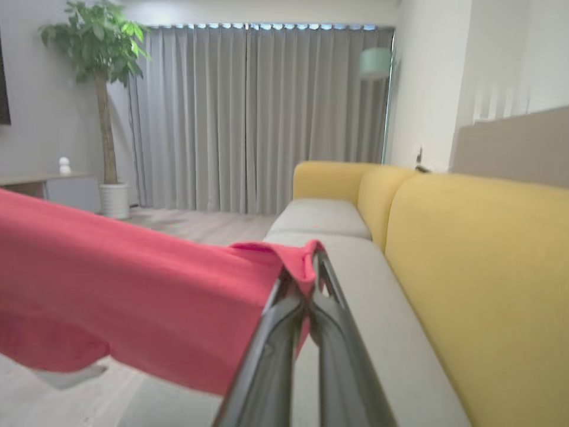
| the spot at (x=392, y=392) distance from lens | 43 cm. |
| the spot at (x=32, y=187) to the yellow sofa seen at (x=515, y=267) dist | 282 cm. |
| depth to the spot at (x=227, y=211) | 362 cm. |
